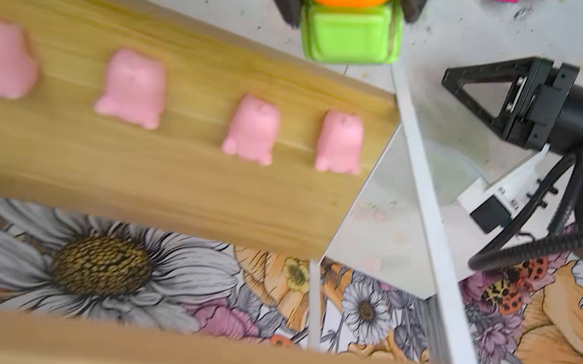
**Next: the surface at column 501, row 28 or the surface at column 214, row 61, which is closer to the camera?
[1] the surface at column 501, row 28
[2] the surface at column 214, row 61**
2

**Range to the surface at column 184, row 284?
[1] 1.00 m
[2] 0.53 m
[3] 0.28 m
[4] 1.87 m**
2

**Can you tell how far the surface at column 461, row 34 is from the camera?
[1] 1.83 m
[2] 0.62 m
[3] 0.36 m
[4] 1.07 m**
3

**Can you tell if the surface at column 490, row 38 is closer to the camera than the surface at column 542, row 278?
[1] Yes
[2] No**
1

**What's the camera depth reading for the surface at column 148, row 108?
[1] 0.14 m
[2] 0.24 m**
2

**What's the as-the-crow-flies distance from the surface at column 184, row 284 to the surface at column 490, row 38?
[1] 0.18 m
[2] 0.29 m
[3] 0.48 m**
3

